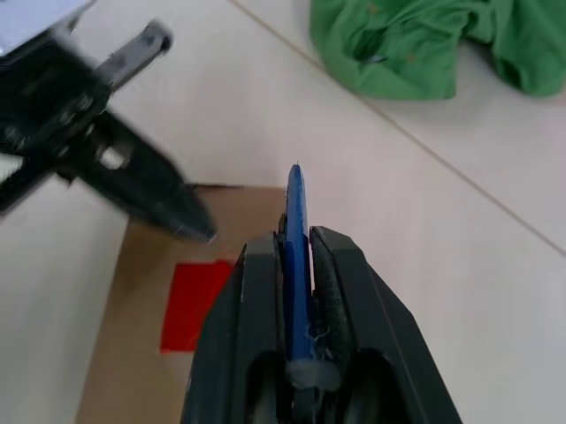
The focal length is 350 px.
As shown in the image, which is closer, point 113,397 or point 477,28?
point 113,397

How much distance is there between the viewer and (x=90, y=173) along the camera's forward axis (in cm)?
16.1

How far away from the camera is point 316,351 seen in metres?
0.064

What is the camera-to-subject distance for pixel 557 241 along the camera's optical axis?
27.4 cm

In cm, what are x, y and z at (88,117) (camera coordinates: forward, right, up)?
(15.5, -8.5, 4.3)

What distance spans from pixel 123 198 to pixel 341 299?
0.134m

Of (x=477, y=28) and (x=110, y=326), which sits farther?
(x=477, y=28)

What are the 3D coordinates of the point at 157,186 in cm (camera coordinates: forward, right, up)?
(17.1, -5.9, 1.2)

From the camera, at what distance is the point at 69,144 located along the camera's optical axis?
0.511ft

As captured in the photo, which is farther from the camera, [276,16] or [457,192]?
[276,16]

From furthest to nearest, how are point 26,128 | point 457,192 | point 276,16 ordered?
point 276,16 → point 457,192 → point 26,128

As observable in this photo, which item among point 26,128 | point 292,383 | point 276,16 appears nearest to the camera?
point 292,383

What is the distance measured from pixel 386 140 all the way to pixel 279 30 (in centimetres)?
17.2

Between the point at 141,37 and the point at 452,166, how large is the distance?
0.260 meters

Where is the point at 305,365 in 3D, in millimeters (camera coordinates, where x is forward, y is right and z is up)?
(61, 5, -27)

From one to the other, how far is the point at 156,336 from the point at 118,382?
0.025 metres

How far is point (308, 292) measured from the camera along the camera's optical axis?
0.074 m

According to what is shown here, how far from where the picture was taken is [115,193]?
16.4cm

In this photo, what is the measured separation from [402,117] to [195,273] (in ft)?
0.813

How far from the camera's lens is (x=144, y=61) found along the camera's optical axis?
199 millimetres

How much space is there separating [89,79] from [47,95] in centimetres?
1.9

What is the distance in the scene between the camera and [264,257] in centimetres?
7.5

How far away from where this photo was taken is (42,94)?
0.452 ft
